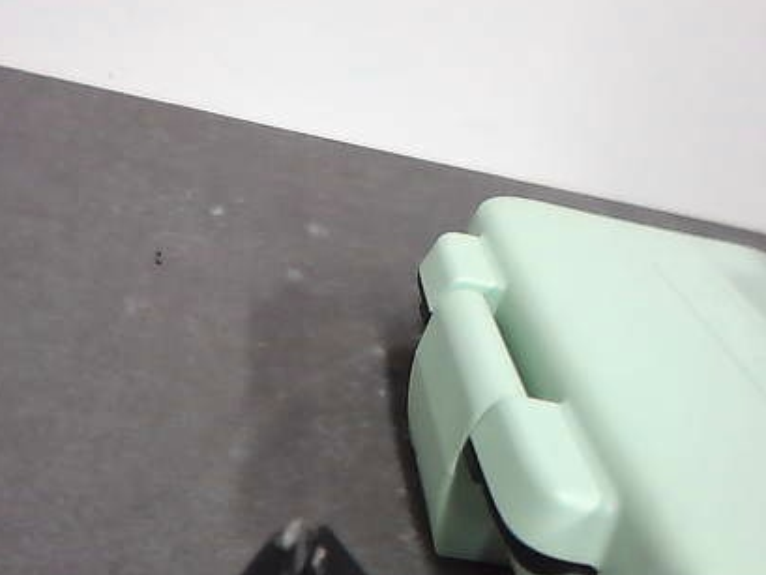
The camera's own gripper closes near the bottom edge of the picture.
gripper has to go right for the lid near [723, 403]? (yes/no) yes
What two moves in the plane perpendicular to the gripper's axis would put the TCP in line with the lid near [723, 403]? Move the gripper 132 millimeters right and 39 millimeters down.
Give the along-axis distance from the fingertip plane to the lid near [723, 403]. The lid near [723, 403]: 143 millimeters.
